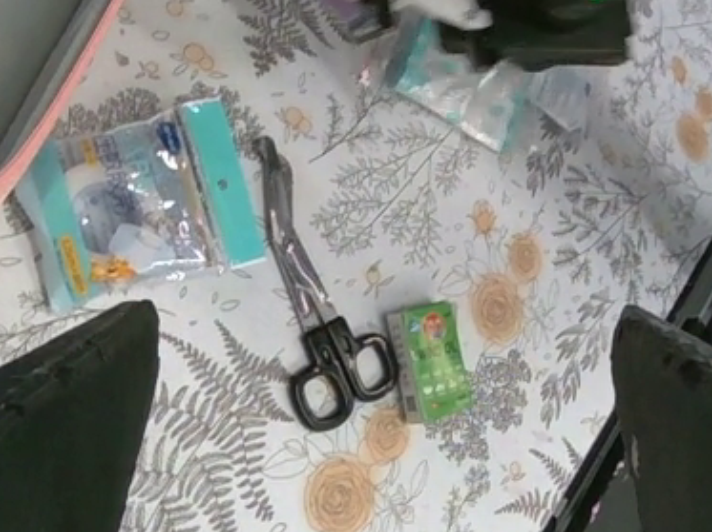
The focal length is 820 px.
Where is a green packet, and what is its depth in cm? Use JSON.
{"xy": [434, 382], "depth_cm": 42.5}
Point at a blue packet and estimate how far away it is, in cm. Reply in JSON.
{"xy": [134, 191], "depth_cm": 35.3}
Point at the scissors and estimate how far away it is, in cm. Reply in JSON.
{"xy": [333, 344], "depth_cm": 41.0}
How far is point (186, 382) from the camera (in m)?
0.37
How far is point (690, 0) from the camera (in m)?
0.68
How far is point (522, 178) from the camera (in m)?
0.52
